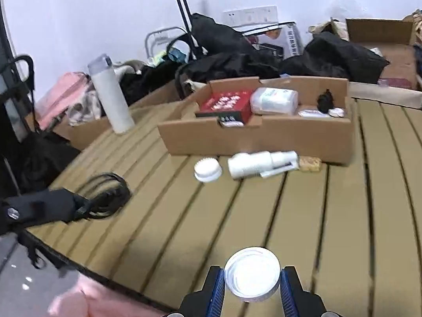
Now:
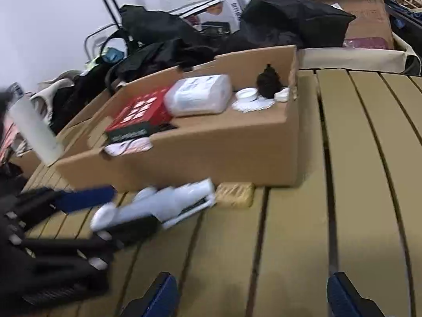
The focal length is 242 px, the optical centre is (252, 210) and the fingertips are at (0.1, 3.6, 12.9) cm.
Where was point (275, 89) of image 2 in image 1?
[330, 107]
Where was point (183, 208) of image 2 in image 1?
[275, 166]
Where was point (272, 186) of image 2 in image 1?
[332, 163]
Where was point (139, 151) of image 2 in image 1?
[241, 126]
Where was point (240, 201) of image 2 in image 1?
[314, 167]
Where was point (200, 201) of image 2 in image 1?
[288, 164]
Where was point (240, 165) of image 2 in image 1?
[313, 146]
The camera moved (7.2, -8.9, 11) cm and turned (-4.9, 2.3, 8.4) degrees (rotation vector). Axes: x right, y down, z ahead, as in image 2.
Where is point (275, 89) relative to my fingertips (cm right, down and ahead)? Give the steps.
In image 1: (330, 107)
Lens distortion: too large to triangulate
Depth by eye ≈ 30.4 cm
Right of the camera ≈ 3.3 cm
Down from the camera ≈ -16.8 cm
Offset = (right, down, depth) − fingertips = (3.3, -16.8, 30.4) − (0.1, 3.6, 12.9) = (3.2, -20.4, 17.5) cm
Between the fingers? no
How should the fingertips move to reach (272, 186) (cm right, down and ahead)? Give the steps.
In image 1: (332, 163)
Lens distortion: small
Without the rotation = (332, 163) rotated by (4.9, -2.3, -8.4) degrees = (314, 131)
Parallax in y = 131 − 186 = -55 px
Pixels from centre = 131 − 210 = -79 px
Depth = (focal length × move down − pixels from centre × move ahead) / parallax = (242 × (-8.9) − (-79) × 11) / (-55) = (-2153.8 − (-869)) / (-55) = -1284.8 / (-55) = 23.4 cm
Right of the camera = (x − centre x) × depth / focal length = (272 − 252) × 23.4 / 242 = 1.9 cm
Down from the camera = (y − centre y) × depth / focal length = (186 − 210) × 23.4 / 242 = -2.3 cm
Offset = (right, down, depth) − fingertips = (1.9, -2.3, 23.4) − (0.1, 3.6, 12.9) = (1.8, -5.9, 10.5) cm
Between the fingers? no
